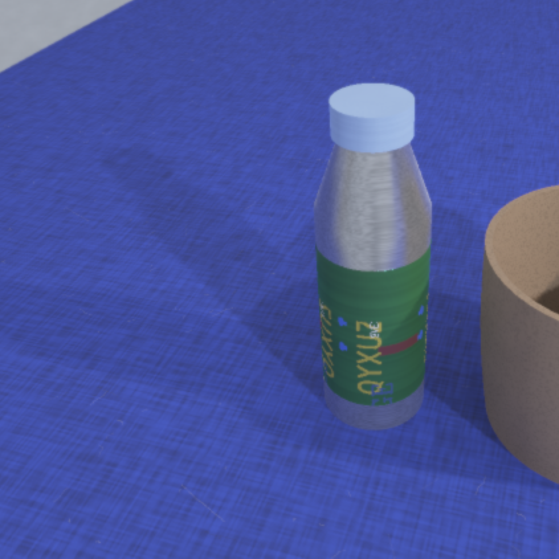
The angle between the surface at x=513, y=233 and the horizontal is 89°.
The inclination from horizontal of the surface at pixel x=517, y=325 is 89°.
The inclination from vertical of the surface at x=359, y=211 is 19°.
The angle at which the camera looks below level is 37°.
